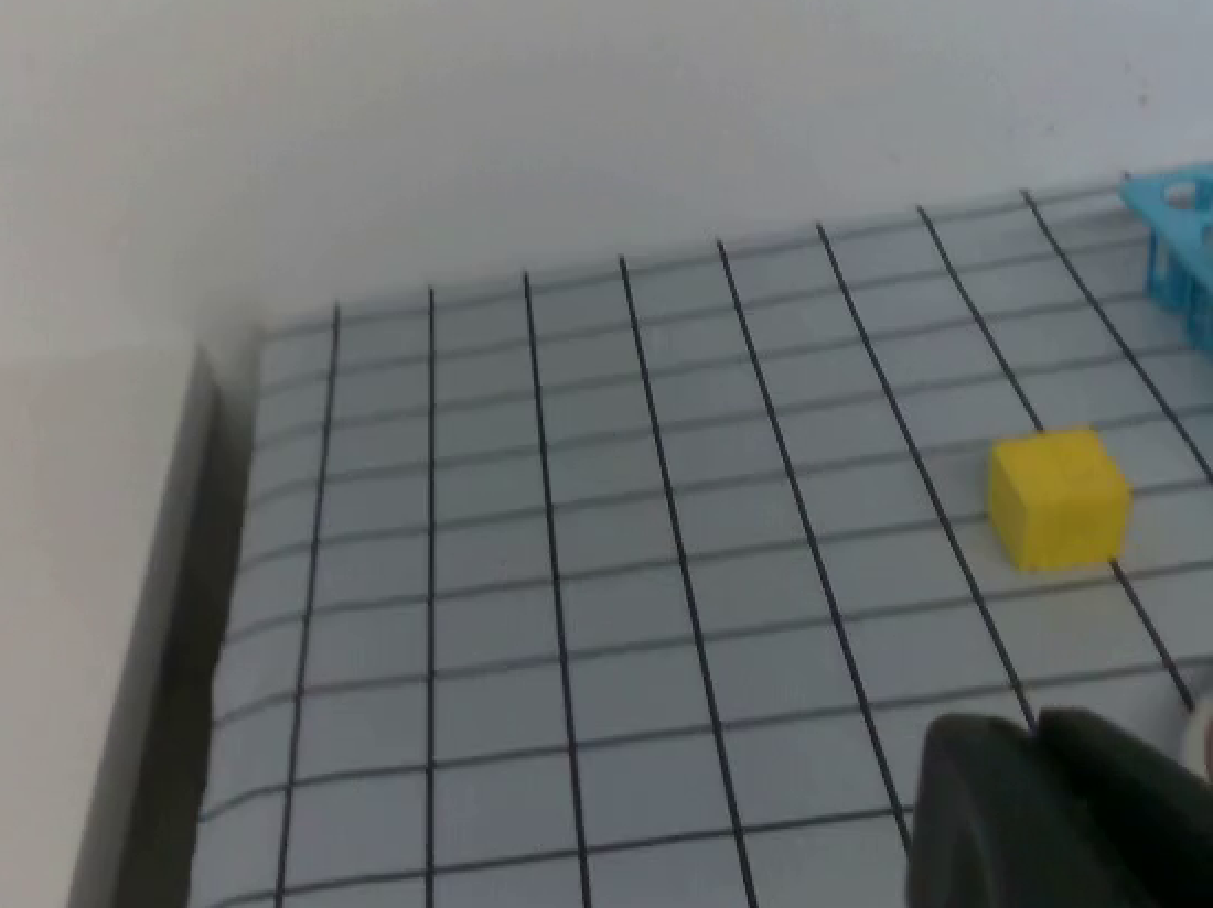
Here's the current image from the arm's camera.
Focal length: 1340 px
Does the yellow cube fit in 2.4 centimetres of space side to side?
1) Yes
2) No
2
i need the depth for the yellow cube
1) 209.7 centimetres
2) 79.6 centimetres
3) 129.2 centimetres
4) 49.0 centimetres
4
